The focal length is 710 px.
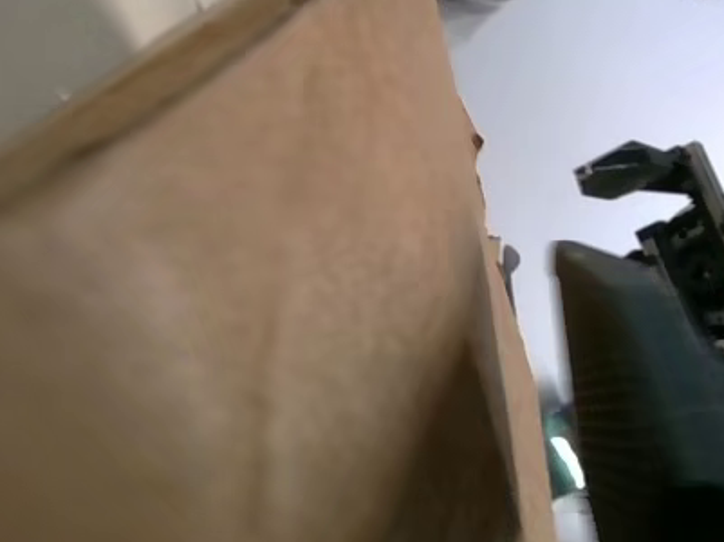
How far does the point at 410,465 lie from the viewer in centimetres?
6.6

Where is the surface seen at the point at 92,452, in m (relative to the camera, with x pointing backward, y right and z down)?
(-0.055, -0.020, 0.013)

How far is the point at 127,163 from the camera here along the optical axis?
0.210ft

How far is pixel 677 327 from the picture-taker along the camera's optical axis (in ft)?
0.216

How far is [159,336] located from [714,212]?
0.270m

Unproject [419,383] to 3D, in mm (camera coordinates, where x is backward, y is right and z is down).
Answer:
(-68, 6, 10)

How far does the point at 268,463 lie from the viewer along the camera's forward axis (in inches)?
2.46

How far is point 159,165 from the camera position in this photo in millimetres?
66

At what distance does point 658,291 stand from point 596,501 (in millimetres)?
21

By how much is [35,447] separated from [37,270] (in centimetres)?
1.4

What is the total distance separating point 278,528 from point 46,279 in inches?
1.09

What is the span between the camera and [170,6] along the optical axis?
167mm

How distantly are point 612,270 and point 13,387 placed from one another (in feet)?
0.181

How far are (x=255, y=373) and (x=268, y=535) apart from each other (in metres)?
0.013

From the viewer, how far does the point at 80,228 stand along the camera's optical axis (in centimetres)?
6.1

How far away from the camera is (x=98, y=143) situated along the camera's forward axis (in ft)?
0.223

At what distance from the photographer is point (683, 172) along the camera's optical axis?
11.08 inches

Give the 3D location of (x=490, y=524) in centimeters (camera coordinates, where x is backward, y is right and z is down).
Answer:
(-7.9, 1.4, 2.7)
